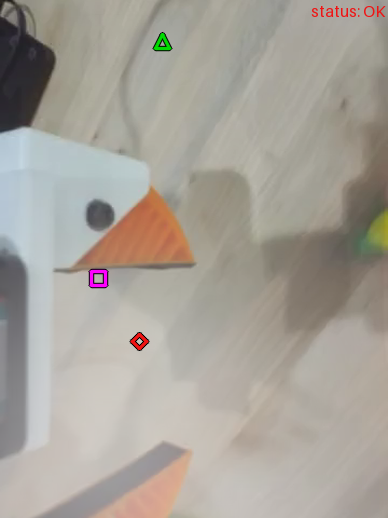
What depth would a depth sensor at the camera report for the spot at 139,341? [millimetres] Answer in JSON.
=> {"value_mm": 332}
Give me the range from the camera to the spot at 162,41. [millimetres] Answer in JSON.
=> {"value_mm": 289}
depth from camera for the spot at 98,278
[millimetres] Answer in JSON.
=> {"value_mm": 338}
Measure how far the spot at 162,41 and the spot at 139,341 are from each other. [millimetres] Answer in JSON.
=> {"value_mm": 234}
